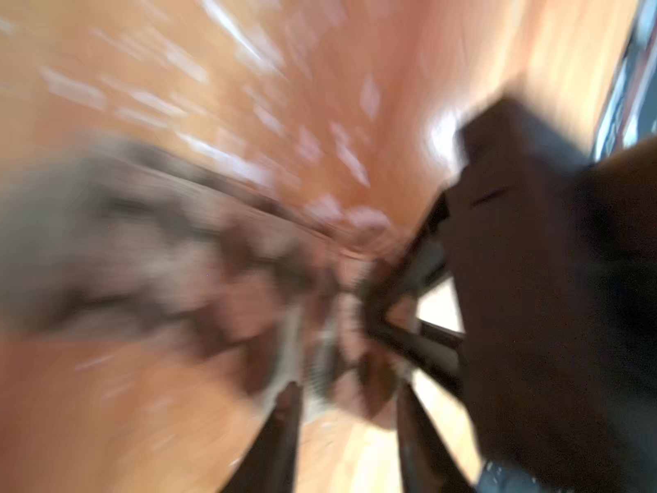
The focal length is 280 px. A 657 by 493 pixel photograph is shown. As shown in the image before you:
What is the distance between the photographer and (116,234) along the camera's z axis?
14.2 cm

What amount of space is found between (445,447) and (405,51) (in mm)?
162

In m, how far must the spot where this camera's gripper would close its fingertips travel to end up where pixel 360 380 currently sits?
0.071

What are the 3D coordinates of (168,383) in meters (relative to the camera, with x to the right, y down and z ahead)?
(-0.084, 0.068, 0.154)

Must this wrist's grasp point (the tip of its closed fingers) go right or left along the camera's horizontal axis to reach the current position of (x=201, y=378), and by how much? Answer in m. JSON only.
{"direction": "left", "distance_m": 0.073}

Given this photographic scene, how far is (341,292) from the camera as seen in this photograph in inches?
6.16

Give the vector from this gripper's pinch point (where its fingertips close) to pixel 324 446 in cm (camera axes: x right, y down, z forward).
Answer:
(-0.6, 6.2, 7.2)

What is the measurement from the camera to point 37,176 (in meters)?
0.136

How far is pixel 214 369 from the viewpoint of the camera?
0.155m

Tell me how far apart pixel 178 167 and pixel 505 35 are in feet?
0.621

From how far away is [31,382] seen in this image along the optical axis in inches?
5.80

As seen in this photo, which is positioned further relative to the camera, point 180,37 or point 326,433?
point 326,433

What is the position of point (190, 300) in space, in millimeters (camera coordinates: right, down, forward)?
(-71, 26, 149)

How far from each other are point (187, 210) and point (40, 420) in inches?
4.84

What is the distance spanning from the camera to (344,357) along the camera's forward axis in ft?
0.526

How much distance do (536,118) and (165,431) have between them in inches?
8.02

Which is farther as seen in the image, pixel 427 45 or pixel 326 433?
pixel 326 433

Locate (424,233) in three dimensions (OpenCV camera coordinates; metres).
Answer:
(0.033, -0.004, 0.093)

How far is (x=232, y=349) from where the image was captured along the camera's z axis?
154 millimetres

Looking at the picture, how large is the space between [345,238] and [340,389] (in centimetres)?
8.2

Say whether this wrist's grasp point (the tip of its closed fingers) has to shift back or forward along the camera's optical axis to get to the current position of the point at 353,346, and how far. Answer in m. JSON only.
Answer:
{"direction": "forward", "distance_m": 0.064}

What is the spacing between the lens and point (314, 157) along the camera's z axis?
0.146 metres

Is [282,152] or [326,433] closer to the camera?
[282,152]

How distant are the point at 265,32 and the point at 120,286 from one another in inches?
5.46

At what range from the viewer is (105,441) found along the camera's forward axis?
15.4cm
